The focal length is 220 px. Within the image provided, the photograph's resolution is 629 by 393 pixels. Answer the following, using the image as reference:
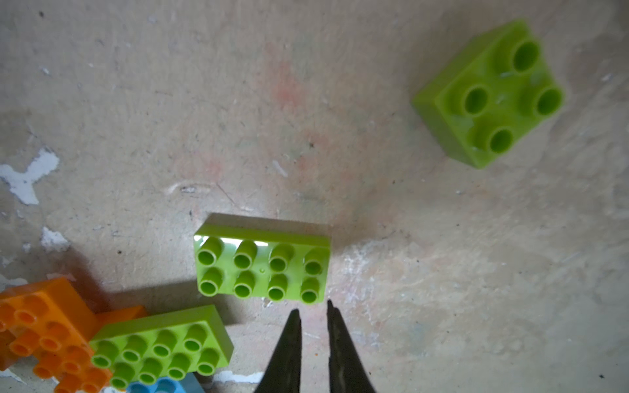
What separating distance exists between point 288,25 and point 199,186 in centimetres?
7.3

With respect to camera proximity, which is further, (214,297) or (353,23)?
(214,297)

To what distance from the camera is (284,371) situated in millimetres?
63

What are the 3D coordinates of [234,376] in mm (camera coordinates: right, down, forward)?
(-53, 114, 150)

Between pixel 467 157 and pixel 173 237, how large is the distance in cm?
13.6

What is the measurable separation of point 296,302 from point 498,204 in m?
0.11

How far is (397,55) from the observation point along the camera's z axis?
8.5 centimetres

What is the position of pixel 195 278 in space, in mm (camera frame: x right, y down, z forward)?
(-65, 42, 121)

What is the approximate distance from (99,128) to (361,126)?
0.364 ft

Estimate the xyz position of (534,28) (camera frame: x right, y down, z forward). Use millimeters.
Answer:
(83, -58, 82)

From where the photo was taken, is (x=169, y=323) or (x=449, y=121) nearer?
(x=449, y=121)

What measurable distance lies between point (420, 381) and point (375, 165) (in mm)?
150

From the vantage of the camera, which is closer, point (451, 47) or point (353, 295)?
point (451, 47)

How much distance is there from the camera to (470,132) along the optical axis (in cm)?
7.6

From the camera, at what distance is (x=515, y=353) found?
0.470 ft

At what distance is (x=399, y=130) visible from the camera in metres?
0.09

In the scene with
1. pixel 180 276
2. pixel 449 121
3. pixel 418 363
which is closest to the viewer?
pixel 449 121

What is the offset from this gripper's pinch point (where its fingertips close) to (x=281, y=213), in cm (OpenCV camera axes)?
(-1.6, -4.3, 1.3)

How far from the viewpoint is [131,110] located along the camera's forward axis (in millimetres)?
91

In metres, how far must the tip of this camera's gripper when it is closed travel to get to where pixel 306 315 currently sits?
0.04

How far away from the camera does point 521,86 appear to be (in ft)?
0.23

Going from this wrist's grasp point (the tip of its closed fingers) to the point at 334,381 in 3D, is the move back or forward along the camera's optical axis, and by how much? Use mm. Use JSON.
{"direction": "back", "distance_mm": 23}

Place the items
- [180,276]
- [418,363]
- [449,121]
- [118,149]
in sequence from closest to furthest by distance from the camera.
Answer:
[449,121] < [118,149] < [180,276] < [418,363]

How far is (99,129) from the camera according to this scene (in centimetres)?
9.3

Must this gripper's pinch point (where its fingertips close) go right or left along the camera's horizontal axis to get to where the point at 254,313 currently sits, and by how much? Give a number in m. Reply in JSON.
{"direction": "left", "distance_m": 0.035}

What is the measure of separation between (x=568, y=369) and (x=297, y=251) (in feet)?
0.68

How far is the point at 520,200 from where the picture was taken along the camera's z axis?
0.11 m
